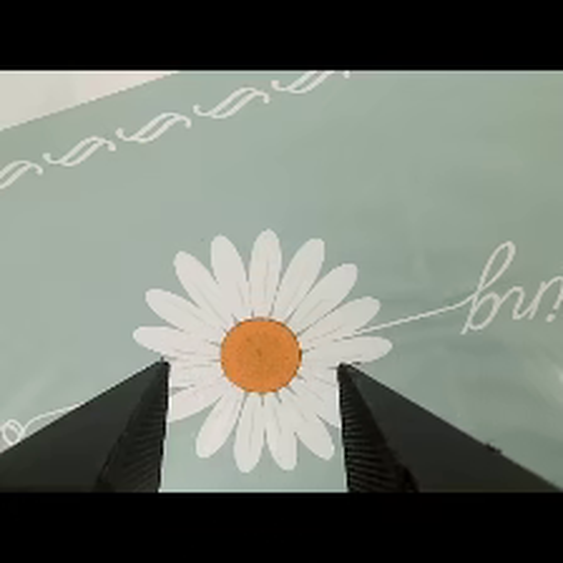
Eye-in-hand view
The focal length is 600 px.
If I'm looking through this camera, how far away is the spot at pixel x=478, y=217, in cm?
~26.8 cm.
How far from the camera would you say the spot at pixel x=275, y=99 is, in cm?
~26.0 cm.
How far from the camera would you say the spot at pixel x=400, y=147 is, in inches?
~10.3 in.
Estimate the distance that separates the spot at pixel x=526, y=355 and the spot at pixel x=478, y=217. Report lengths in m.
~0.070 m.
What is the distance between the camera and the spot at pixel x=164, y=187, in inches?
~10.6 in.
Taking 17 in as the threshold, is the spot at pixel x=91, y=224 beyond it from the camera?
No.
